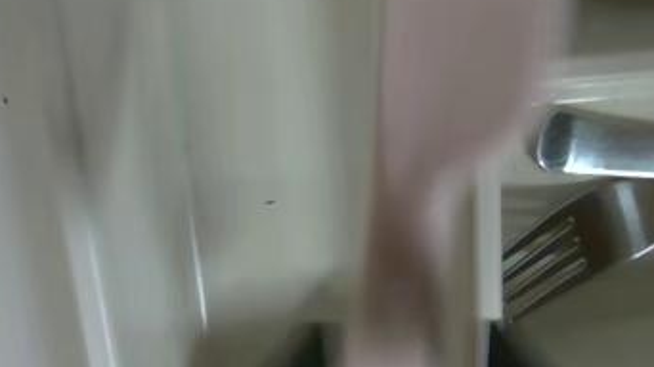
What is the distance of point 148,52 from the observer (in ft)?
0.538

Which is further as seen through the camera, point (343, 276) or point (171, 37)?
point (343, 276)

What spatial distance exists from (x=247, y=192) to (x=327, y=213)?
0.023 m

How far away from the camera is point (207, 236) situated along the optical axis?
0.178 metres

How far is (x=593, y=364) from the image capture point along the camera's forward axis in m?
0.176

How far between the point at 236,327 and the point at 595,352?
0.106 m

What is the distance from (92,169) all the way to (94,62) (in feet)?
0.092

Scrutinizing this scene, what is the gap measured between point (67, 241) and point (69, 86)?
0.041 m

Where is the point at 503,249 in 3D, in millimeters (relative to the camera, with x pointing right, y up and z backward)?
(53, -20, -181)

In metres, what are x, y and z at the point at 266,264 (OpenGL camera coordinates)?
(-0.016, -0.023, -0.182)

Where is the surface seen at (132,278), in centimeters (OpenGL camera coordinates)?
(-5.2, -2.5, -18.0)

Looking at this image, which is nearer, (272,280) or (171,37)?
(171,37)

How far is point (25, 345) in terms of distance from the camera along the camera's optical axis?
0.183m

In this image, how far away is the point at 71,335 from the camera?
183 mm

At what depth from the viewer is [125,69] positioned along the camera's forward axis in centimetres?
16.5

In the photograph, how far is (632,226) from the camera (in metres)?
0.184

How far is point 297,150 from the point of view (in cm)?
17.4

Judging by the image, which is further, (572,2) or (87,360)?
(87,360)

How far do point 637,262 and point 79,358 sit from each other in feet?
0.549

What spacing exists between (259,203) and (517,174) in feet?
0.246

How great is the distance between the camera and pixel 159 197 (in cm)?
17.4
